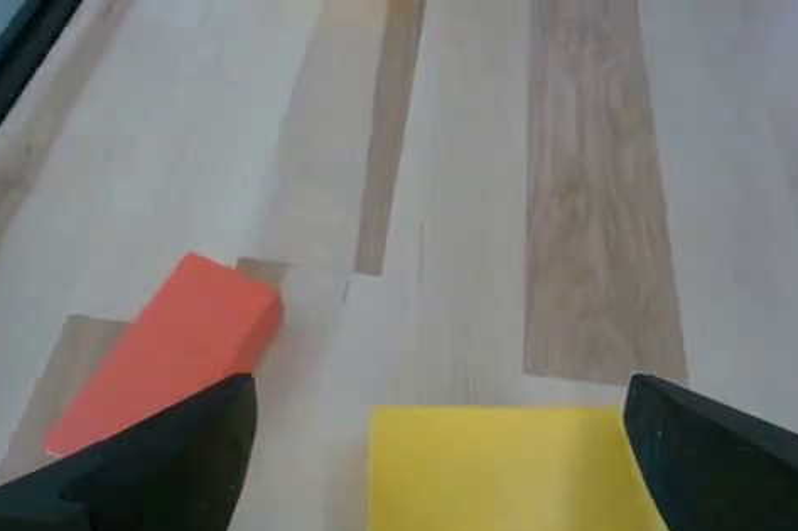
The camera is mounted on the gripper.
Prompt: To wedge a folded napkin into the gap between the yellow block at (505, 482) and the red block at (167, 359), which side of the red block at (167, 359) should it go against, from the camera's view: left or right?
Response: right

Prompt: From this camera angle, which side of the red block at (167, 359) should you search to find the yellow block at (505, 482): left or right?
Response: right

